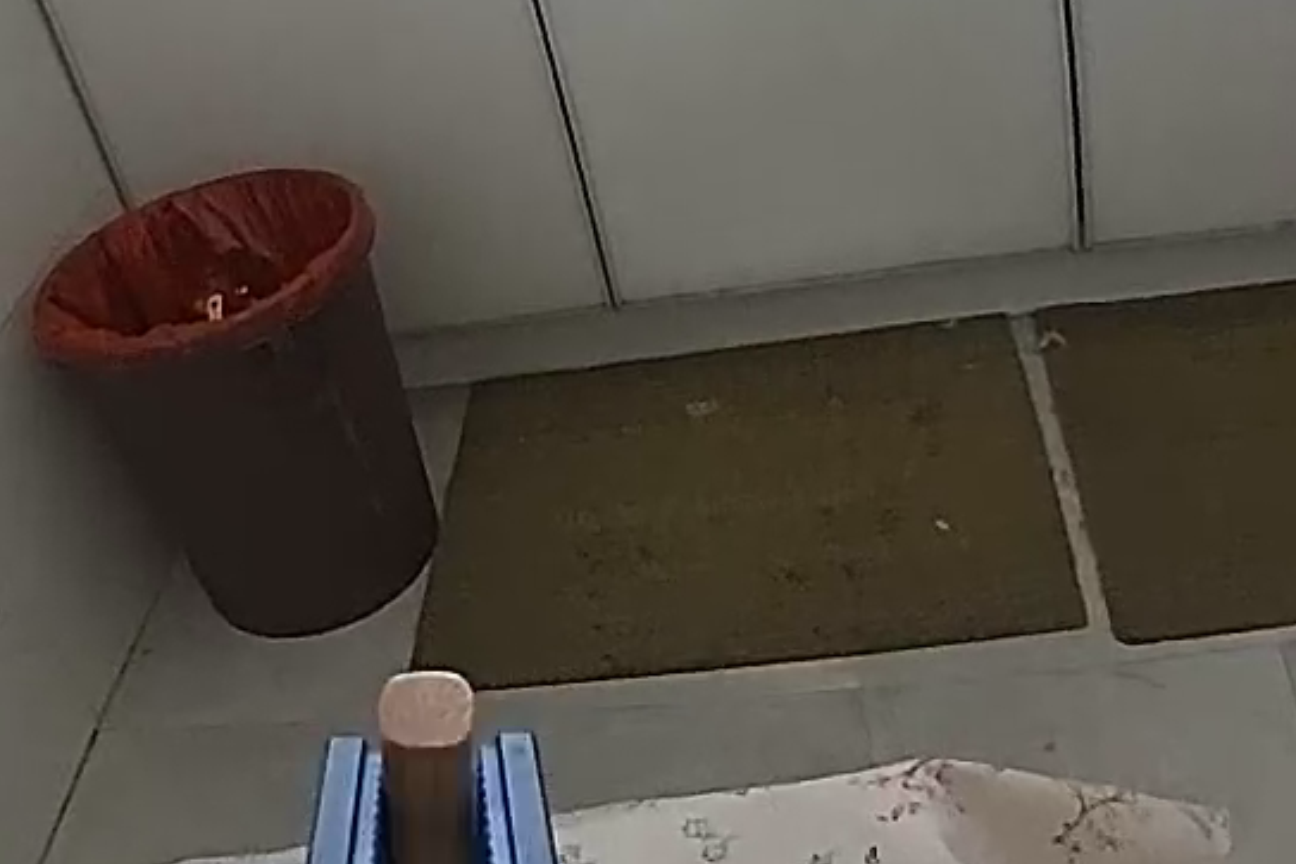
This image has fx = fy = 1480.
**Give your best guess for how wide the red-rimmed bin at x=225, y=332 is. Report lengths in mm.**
216 mm

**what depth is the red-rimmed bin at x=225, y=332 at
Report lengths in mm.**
977 mm

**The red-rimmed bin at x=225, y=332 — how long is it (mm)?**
370 mm

